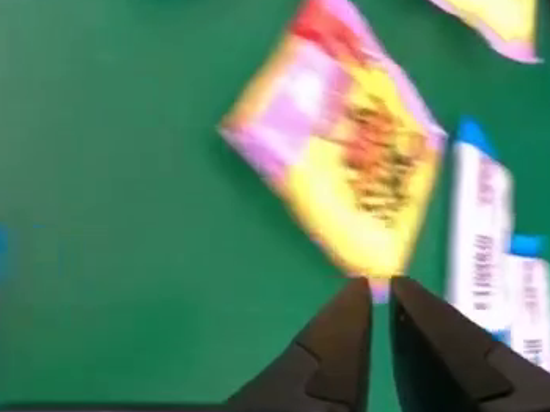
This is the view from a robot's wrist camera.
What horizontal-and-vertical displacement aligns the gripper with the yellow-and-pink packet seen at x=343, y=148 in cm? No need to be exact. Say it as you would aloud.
left by one centimetre, then up by two centimetres

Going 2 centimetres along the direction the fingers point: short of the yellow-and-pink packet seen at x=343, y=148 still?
yes

